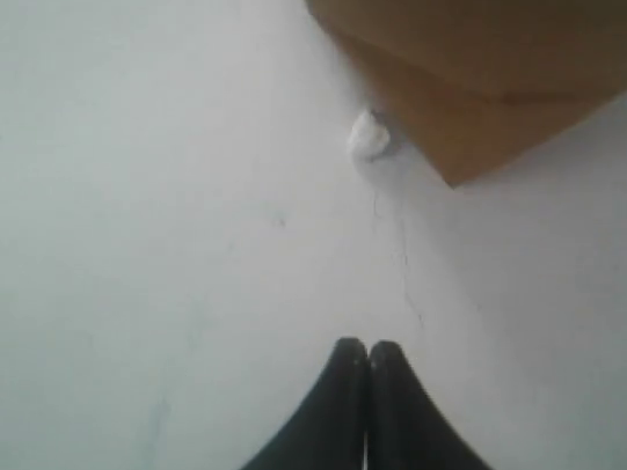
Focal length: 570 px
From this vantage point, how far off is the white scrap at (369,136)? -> Maybe 29.0 centimetres.
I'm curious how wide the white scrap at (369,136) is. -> It measures about 2.1 centimetres.
